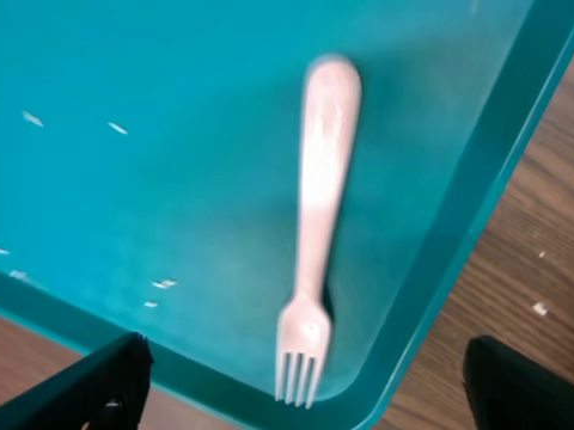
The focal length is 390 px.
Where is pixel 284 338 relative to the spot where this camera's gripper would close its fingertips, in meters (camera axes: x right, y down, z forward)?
(-0.006, 0.027, 0.098)

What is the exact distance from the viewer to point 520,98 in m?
0.137

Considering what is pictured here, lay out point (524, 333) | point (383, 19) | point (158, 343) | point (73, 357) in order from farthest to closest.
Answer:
point (73, 357)
point (158, 343)
point (524, 333)
point (383, 19)

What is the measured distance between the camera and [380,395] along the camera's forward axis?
177mm

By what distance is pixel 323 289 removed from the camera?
0.185m

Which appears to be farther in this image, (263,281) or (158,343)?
(158,343)

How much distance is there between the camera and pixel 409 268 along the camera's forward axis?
0.172m

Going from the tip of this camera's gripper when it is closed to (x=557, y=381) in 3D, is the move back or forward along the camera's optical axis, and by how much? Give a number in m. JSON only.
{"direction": "back", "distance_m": 0.030}

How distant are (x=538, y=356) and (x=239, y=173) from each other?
16.2 centimetres

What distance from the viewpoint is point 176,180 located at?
18.9 cm

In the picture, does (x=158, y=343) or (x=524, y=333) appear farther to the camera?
(x=158, y=343)

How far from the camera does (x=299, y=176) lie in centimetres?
17.4

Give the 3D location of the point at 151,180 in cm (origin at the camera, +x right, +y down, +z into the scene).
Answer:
(-6.6, -1.7, 19.2)

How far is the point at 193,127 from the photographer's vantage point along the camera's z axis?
0.591 feet

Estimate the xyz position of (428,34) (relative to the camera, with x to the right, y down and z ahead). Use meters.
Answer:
(0.055, -0.070, 0.147)

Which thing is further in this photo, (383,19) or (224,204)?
(224,204)

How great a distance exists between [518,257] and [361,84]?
101 mm

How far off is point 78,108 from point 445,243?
0.597ft

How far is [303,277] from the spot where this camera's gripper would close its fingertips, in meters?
0.085

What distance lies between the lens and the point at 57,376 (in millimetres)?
71

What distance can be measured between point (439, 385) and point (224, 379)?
112 mm

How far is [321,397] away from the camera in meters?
0.201

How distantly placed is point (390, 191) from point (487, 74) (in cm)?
5.9

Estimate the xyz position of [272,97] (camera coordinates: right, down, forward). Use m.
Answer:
(-0.006, -0.051, 0.168)

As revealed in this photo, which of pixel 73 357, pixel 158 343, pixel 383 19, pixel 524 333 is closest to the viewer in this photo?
pixel 383 19

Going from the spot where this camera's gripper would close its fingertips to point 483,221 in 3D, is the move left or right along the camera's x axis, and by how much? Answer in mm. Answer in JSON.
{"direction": "right", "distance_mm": 72}

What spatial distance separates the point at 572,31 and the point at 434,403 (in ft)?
0.563
